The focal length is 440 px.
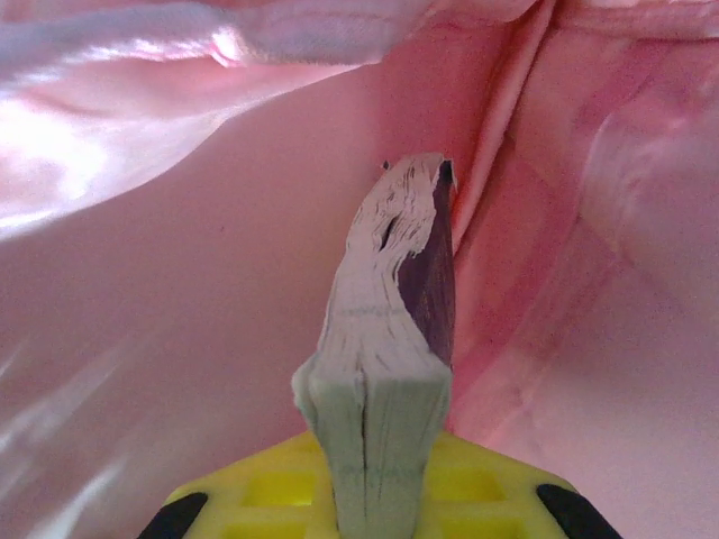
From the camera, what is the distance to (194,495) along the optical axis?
2.49 inches

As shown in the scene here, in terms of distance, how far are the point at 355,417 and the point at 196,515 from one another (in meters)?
0.03

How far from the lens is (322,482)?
2.61 inches

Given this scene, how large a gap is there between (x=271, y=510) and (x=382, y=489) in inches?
0.64

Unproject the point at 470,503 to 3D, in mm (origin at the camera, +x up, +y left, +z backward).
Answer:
(-32, -15, -60)

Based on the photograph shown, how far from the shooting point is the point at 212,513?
2.31 inches

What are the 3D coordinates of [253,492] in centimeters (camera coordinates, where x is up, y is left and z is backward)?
(-3.5, 1.7, -6.8)

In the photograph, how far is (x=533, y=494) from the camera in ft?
0.20

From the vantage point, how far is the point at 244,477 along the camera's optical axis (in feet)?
0.23

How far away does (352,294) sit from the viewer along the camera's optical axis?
2.75 inches

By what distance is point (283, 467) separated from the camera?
0.07 metres

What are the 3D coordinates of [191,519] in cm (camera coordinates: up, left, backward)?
(-3.3, 2.3, -5.8)

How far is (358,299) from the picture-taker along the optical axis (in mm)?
69

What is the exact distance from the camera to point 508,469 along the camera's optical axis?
0.07 m
